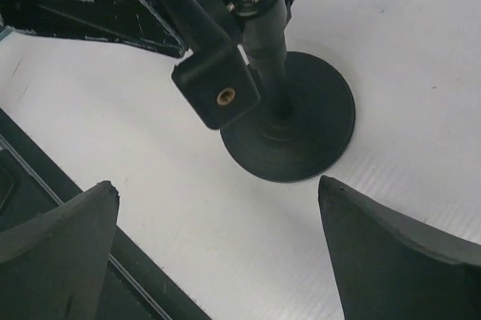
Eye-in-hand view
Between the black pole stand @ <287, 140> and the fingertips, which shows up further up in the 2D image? The black pole stand @ <287, 140>
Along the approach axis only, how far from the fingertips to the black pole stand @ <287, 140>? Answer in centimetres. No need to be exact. 11 cm
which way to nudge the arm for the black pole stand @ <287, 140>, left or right Right
